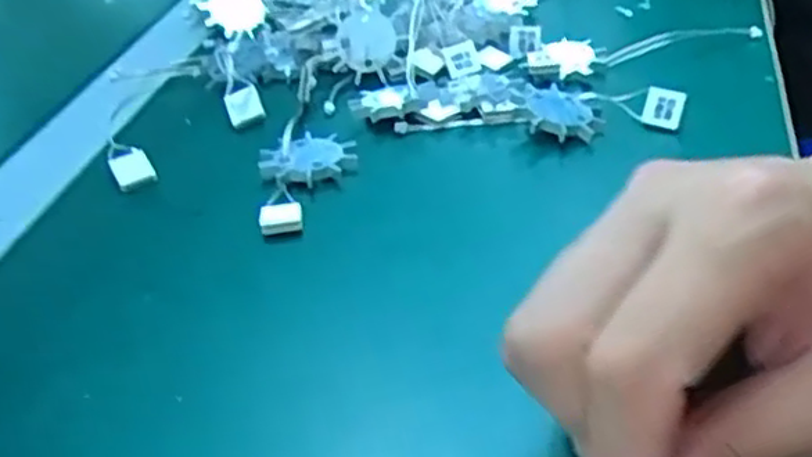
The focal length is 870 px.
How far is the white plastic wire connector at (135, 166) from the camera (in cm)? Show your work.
Opposite edges: (130, 147), (147, 182)
Real span ≈ 1.7 cm
Span in the image = √((147 − 130)² + (182 − 147)²) = 39 px
Depth = focal length × real span / span in the image = 870 × 1.7 / 39 = 37.9 cm
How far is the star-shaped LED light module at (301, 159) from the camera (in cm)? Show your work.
Opposite edges: (259, 153), (357, 163)
Real span ≈ 4.1 cm
Span in the image = √((357 − 259)² + (163 − 153)²) = 99 px
Depth = focal length × real span / span in the image = 870 × 4.1 / 99 = 36.0 cm
